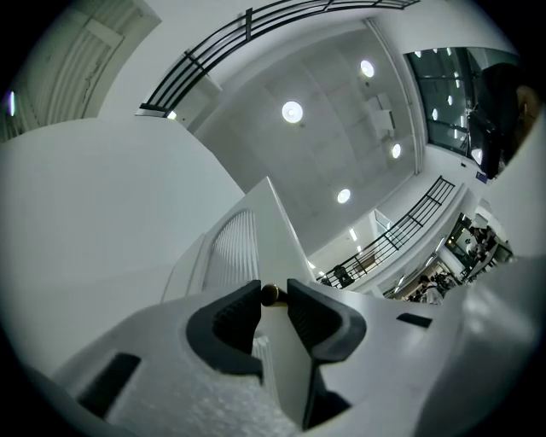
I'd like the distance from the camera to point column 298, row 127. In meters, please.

The depth is 3.887 m.

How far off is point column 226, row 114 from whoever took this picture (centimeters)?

About 340.4 cm.

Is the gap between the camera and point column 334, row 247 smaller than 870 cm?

Yes

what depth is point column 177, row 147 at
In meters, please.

It's about 1.044 m away.

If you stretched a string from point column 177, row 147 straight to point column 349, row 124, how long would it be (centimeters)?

Roughly 554.8 cm.

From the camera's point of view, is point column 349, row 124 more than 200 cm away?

Yes

